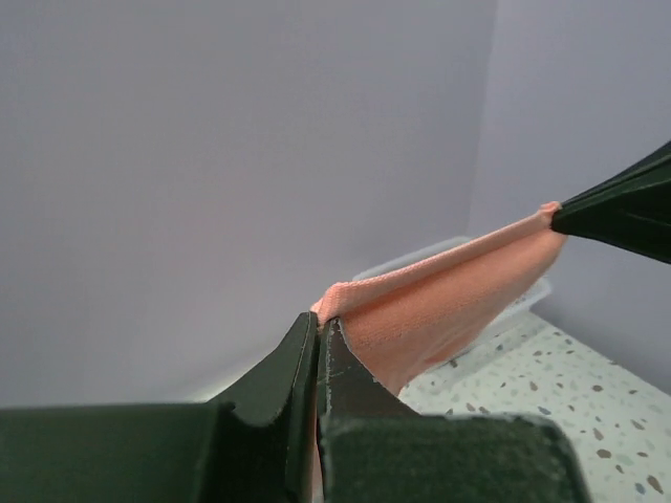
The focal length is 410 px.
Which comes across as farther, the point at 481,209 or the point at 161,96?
the point at 481,209

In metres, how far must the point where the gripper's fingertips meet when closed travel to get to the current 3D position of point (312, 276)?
0.679

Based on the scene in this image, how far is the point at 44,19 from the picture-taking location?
1.462 ft

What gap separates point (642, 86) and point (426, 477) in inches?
33.09

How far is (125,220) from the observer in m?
0.579

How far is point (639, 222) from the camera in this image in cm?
25.1

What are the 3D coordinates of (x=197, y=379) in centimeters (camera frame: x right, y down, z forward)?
(-27.4, 23.7, 77.2)

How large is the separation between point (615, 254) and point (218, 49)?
0.771m

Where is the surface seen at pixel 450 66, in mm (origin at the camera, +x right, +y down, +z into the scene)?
(210, -366, 788)

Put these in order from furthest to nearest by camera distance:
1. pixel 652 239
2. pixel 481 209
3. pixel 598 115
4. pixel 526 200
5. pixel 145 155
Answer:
pixel 481 209
pixel 526 200
pixel 598 115
pixel 145 155
pixel 652 239

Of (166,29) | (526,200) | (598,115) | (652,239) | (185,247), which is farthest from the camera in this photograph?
(526,200)

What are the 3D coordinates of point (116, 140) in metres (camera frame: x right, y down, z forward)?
(-0.295, -0.149, 0.530)

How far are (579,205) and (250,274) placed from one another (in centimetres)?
57.5

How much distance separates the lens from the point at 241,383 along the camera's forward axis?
85 mm

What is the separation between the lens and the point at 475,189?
999 mm

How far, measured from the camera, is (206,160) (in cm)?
60.7

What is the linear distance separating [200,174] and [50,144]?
18.6 cm

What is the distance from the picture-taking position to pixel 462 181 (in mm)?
961

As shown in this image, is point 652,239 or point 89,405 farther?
point 89,405

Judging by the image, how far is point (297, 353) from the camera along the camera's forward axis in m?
0.103

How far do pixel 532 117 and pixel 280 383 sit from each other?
2.940 ft

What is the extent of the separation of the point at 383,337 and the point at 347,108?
0.603m

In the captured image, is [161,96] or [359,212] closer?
[161,96]

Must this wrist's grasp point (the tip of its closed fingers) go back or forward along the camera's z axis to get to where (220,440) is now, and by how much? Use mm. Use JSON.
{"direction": "back", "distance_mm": 112}

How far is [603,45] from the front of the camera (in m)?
0.684

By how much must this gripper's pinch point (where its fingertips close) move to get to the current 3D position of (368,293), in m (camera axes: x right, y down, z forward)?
(0.019, -0.009, 0.015)

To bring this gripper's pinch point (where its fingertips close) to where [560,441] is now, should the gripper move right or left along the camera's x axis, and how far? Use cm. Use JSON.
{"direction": "right", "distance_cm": 2.6}
